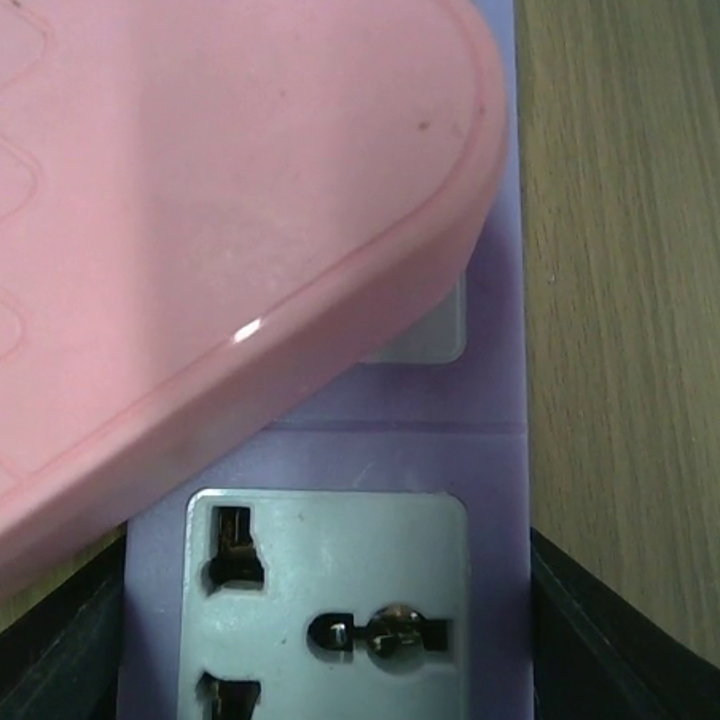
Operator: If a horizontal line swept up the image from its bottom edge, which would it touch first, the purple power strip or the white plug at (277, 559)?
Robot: the white plug
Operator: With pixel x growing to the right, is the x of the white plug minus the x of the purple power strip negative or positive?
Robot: negative
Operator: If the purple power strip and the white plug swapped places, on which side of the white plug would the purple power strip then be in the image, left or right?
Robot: left
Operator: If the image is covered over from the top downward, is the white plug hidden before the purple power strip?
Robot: no
